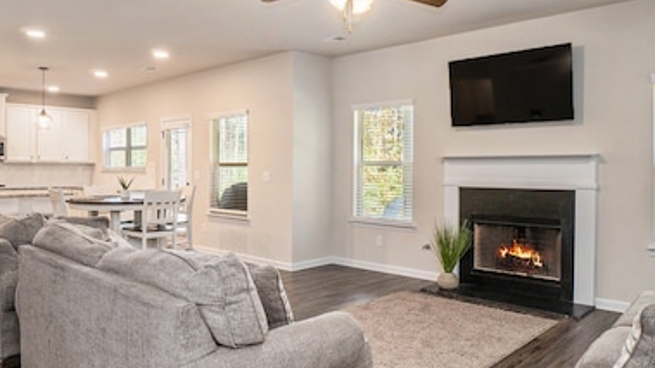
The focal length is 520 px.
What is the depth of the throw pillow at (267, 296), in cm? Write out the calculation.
Opposite edges: (261, 263), (283, 326)
Real span ≈ 28.4 cm
Span in pixels = √((283 - 261)² + (326 - 263)²) = 67 px
Distance = focal length · real span / span in pixels = 520 · 28.4 / 67 = 220.4 cm
